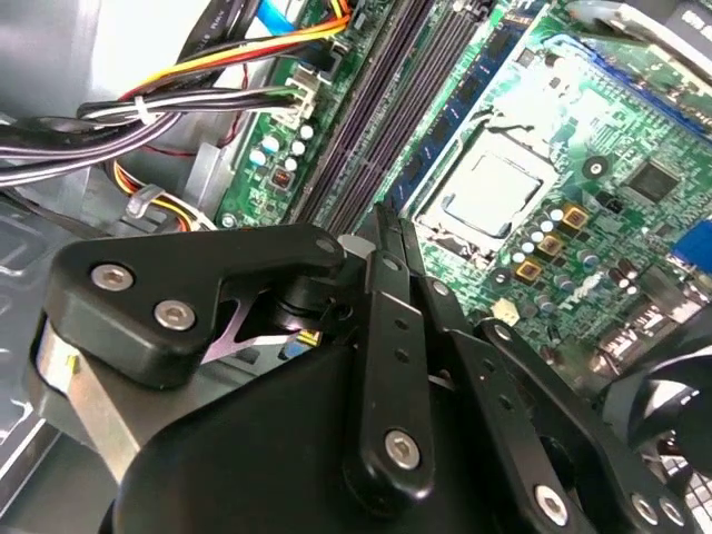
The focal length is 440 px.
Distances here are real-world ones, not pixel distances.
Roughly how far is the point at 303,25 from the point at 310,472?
18.6 centimetres

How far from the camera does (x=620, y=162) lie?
0.700ft

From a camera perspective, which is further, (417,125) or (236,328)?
(417,125)

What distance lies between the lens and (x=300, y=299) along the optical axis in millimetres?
109

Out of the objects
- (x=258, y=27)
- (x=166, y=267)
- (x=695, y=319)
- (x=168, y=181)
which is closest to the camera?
(x=166, y=267)

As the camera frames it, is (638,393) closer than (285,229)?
No

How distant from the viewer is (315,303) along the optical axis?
0.110 meters

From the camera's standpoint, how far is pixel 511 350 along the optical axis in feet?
0.368

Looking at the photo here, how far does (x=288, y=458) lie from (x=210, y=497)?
1.2 centimetres

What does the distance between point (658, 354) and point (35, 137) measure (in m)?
0.273

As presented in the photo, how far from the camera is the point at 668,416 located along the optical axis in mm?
197

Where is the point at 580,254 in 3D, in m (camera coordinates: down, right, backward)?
(-0.006, 0.124, -0.240)

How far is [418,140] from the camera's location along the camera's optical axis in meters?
0.214

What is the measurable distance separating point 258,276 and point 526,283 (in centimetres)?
19.5

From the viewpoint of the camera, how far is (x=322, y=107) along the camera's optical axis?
0.667ft

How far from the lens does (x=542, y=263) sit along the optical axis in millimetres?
245

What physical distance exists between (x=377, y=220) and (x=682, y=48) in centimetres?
10.2

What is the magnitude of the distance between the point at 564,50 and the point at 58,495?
298 millimetres

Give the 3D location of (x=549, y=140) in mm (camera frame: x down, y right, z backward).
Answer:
(-59, 93, -210)

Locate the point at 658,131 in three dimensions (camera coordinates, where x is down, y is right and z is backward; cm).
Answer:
(-6.2, 14.3, -20.5)

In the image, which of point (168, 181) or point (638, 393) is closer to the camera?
point (638, 393)

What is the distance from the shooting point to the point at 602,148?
8.26 inches

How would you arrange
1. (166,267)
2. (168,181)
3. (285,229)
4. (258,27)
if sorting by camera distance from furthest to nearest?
(168,181) → (258,27) → (285,229) → (166,267)
